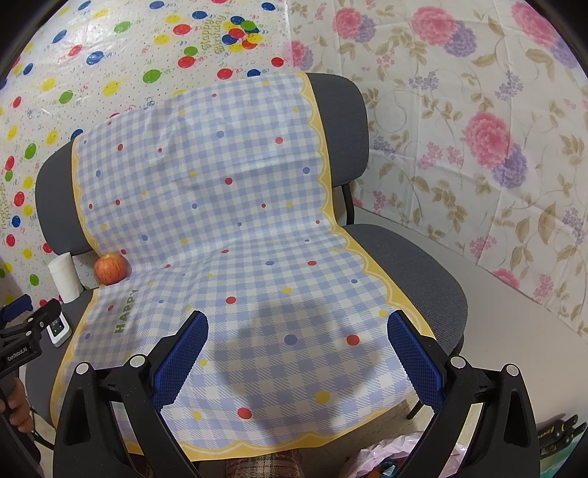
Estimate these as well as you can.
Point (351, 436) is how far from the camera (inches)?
Around 18.4 in
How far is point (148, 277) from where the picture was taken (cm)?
Around 38.1 cm
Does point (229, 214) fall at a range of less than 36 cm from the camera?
No
